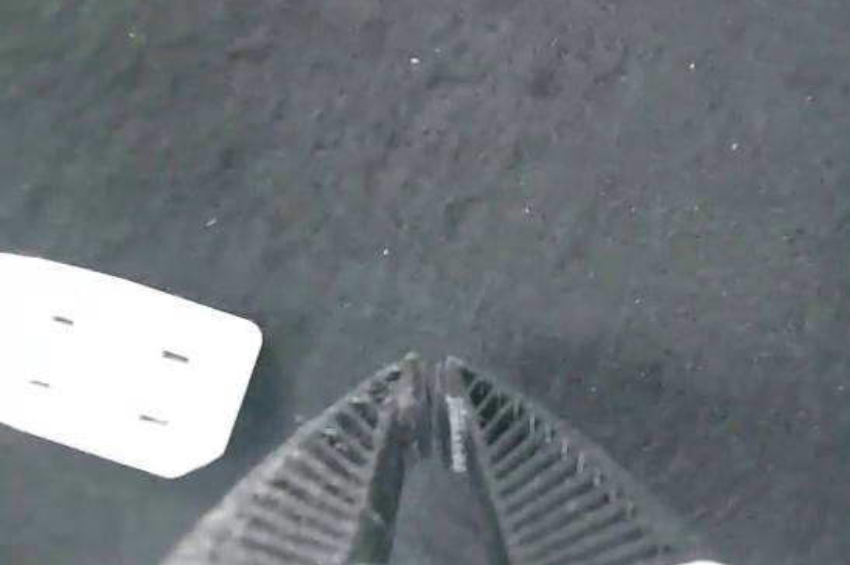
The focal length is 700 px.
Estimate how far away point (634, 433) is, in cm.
14.5
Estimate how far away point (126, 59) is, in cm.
14.7
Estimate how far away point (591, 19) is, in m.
0.150
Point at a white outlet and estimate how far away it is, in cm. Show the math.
Position in the image: (109, 381)
Endpoints: (82, 450), (136, 283)
Size in the image = √((136 - 82)² + (450 - 283)²) = 176 px
True size ≈ 3.2 cm
Distance = focal length · true size / size in the image = 700 · 3.2 / 176 = 12.7 cm
